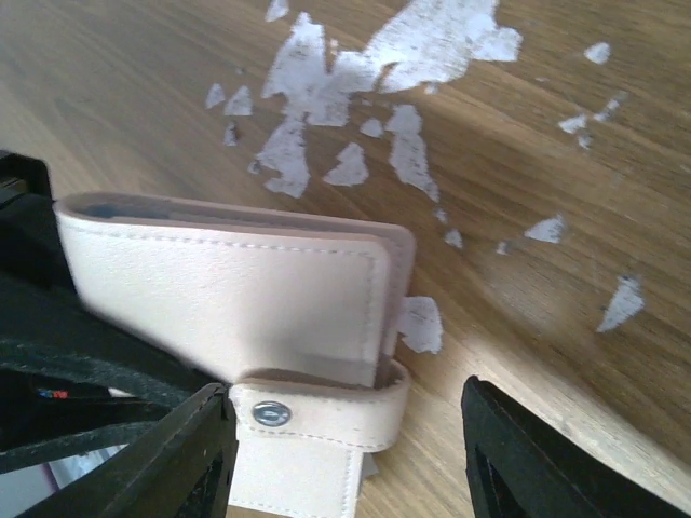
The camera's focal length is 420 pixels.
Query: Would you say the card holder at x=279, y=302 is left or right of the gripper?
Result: left
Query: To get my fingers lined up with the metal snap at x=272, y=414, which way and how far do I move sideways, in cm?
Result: 2 cm to the left
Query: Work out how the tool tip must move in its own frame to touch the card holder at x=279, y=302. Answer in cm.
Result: 2 cm to the left, then 2 cm up, then 1 cm forward
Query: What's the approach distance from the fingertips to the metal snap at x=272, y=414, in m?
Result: about 0.01 m
